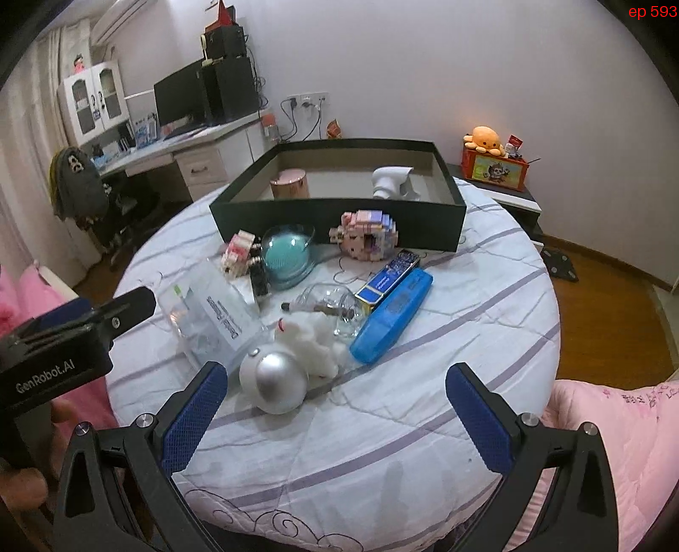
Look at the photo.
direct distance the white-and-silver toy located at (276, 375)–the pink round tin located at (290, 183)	22.1 centimetres
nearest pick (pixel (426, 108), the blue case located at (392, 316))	the blue case located at (392, 316)
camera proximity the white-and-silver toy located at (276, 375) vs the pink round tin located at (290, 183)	the white-and-silver toy
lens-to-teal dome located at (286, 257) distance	23.5 centimetres
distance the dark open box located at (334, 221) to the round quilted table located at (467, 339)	16.5 centimetres
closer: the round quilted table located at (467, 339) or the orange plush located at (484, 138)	the round quilted table
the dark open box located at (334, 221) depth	25.5 centimetres
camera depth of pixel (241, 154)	112.8 centimetres
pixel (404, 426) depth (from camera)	14.3 centimetres
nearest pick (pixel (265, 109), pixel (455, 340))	pixel (455, 340)
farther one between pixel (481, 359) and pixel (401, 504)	pixel (481, 359)
